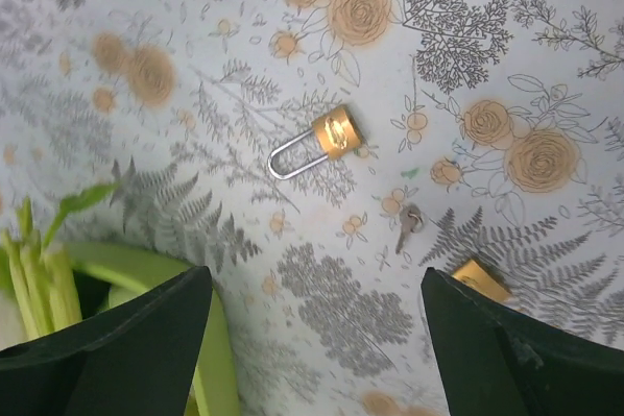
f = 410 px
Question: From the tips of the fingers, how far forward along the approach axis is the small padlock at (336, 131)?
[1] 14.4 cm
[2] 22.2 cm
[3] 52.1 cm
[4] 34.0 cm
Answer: 1

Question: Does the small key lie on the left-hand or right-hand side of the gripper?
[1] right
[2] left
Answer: 1

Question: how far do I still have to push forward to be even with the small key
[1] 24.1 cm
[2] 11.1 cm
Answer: 2

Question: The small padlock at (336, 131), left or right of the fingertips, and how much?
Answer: right by 1.1 cm

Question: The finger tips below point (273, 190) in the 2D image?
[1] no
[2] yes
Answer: 2

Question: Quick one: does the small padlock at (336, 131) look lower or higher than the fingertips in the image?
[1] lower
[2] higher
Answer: 2

